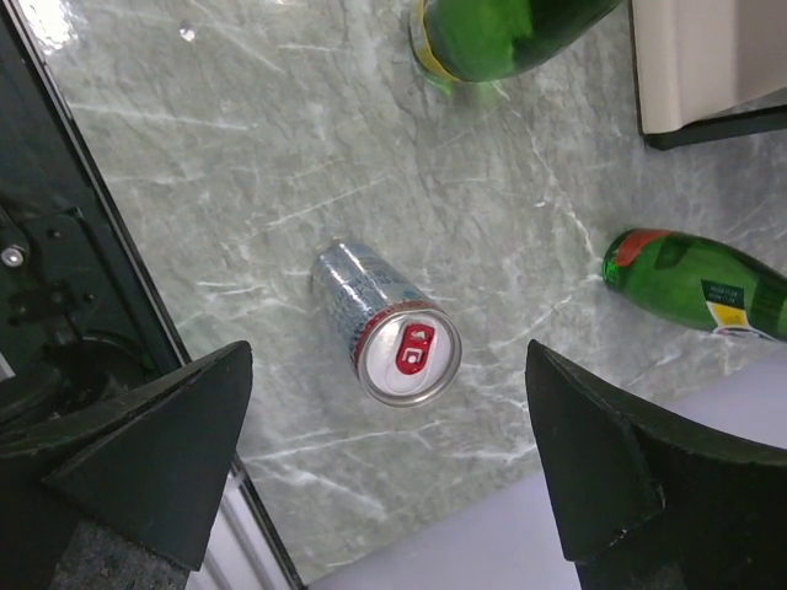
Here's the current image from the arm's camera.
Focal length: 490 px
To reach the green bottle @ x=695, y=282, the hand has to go right.
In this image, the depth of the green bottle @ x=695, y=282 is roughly 13 in.
